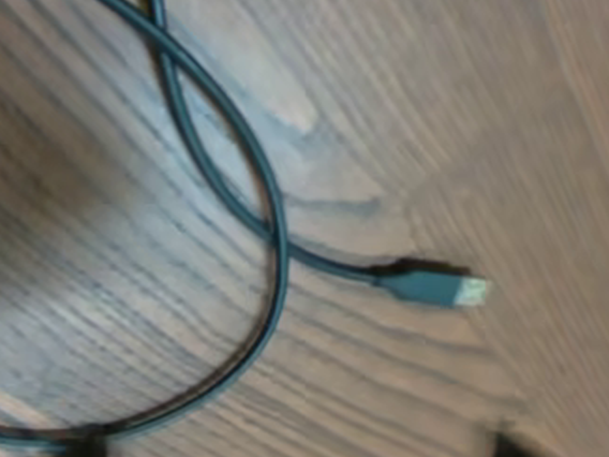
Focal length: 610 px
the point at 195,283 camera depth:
7in
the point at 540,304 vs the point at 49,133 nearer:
The point at 49,133
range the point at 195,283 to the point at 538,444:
8in
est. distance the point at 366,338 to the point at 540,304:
4in
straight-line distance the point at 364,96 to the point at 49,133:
4in
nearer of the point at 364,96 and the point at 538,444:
The point at 364,96
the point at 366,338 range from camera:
9in
